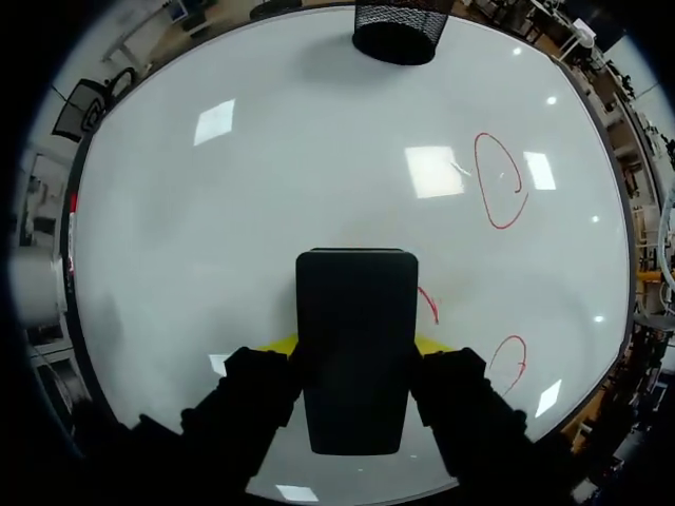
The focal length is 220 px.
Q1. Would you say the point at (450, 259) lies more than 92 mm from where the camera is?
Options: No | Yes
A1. Yes

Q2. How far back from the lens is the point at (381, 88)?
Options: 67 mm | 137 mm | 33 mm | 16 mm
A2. 137 mm

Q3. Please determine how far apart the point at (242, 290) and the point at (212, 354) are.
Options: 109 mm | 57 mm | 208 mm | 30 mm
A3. 57 mm

